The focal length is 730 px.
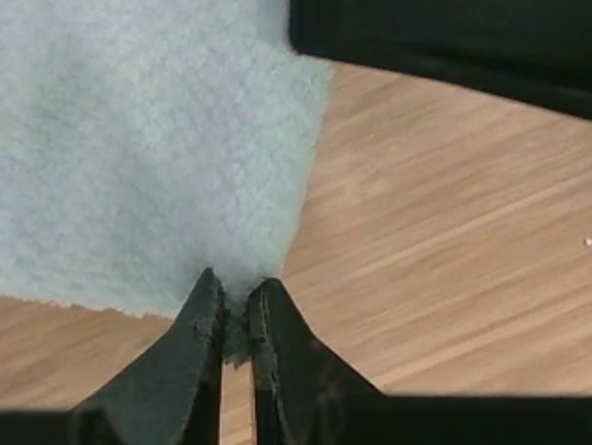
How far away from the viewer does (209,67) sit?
13.7cm

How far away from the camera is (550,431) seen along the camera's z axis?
0.04 metres

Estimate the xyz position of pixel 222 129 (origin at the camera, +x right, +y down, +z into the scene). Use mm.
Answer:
(-14, -17, 136)

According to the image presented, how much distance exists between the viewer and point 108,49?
14.0cm

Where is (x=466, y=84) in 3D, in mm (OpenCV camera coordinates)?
(22, -18, 97)

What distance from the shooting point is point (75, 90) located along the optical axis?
0.14m

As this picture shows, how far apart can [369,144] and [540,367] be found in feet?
0.29

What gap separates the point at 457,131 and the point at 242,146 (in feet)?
0.24

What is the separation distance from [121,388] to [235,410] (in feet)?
0.42

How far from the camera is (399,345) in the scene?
209 millimetres

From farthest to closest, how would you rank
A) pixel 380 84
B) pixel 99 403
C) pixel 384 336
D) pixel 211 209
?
pixel 384 336, pixel 380 84, pixel 211 209, pixel 99 403

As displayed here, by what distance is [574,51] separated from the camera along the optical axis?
90mm

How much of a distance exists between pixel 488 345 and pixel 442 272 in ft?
0.09

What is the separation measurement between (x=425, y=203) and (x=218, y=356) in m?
0.10

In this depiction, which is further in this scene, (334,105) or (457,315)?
(457,315)

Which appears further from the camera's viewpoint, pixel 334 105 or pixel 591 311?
pixel 591 311

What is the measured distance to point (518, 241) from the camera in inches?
7.91

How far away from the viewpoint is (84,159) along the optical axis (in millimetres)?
144

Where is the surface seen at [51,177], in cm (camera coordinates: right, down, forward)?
(-5.0, -0.9, 14.7)

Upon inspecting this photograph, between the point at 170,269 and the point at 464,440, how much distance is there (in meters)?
0.11

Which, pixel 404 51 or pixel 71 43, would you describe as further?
pixel 71 43

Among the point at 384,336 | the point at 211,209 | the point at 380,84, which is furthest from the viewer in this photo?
the point at 384,336

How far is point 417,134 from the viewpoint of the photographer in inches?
7.32
